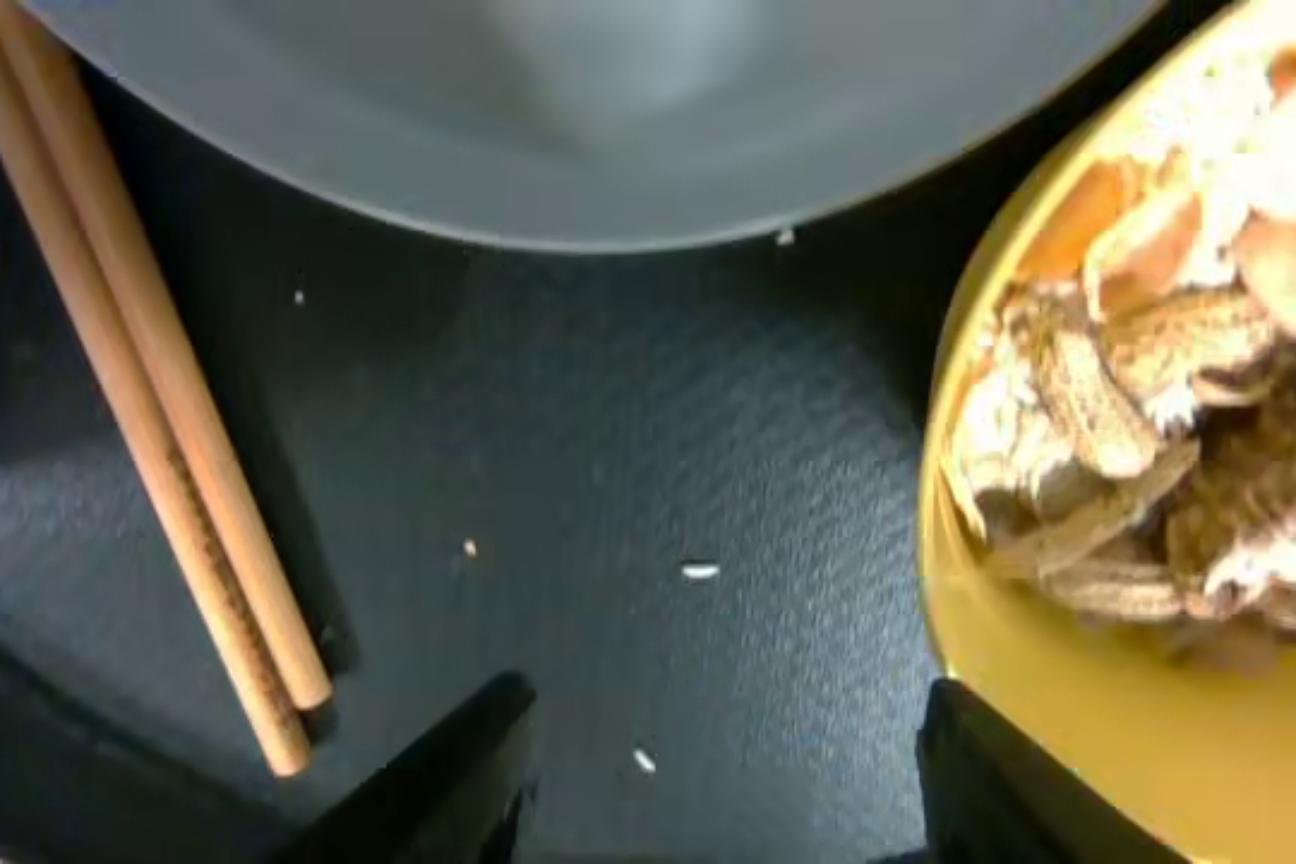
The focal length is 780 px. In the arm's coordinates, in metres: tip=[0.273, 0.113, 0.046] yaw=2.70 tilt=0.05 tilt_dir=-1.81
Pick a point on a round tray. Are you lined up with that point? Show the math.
Round tray: pixel (682, 433)
Spot straight below the gripper: (729, 513)
Error right in the picture ≈ -0.008 m
Error up in the picture ≈ 0.016 m
Picture right, in the arm's axes = (cos(yaw), sin(yaw)) = (cos(2.70), sin(2.70)) = (-0.904, 0.427)
Picture up, in the arm's axes = (-sin(yaw), cos(yaw)) = (-0.427, -0.904)
Move = error right × picture right + error up × picture up = -0.008 × (-0.904, 0.427) + 0.016 × (-0.427, -0.904) = (0.000, -0.018) m
Goal = tip + move = (0.273, 0.113) + (0.000, -0.018) = (0.273, 0.095) m
Distance to move = √(0.000² + (-0.018)²) = 0.018 m
Lined up (within 0.02 m)? 0.018 < 0.02, so yes
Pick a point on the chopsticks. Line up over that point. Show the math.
Chopsticks: pixel (142, 411)
Spot straight below the gripper: (729, 513)
Error right in the picture ≈ -0.102 m
Error up in the picture ≈ 0.021 m
Picture right, in the arm's axes = (cos(yaw), sin(yaw)) = (cos(2.70), sin(2.70)) = (-0.904, 0.427)
Picture up, in the arm's axes = (-sin(yaw), cos(yaw)) = (-0.427, -0.904)
Move = error right × picture right + error up × picture up = -0.102 × (-0.904, 0.427) + 0.021 × (-0.427, -0.904) = (0.083, -0.063) m
Goal = tip + move = (0.273, 0.113) + (0.083, -0.063) = (0.356, 0.050) m
Distance to move = √(0.083² + (-0.063)²) = 0.104 m
Lined up already (within 0.02 m)? 0.104 ≥ 0.02, so no
